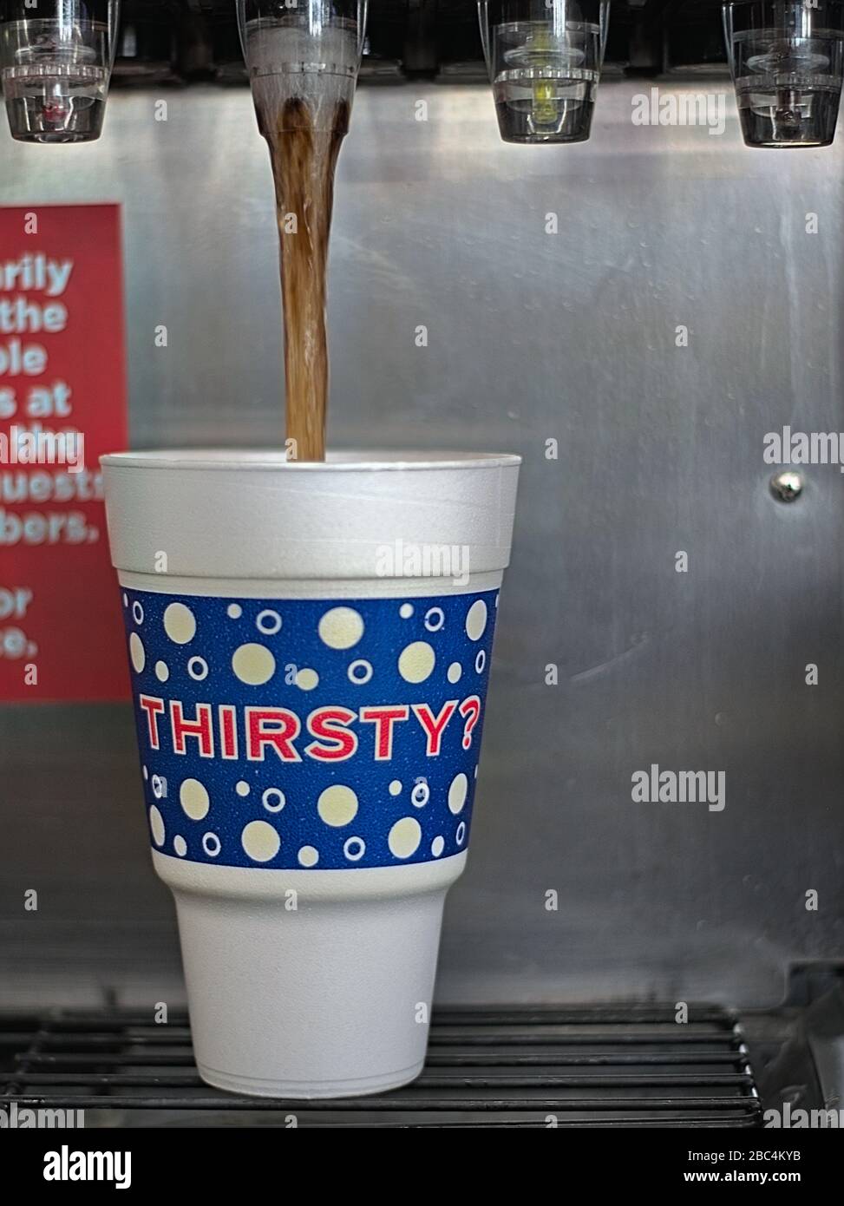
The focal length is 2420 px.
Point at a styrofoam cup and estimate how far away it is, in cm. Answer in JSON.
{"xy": [310, 736], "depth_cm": 66.0}
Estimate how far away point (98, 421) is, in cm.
76.9
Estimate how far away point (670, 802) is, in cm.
78.0
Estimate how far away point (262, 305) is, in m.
0.771
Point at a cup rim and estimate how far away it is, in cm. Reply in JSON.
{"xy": [314, 467], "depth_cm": 65.0}
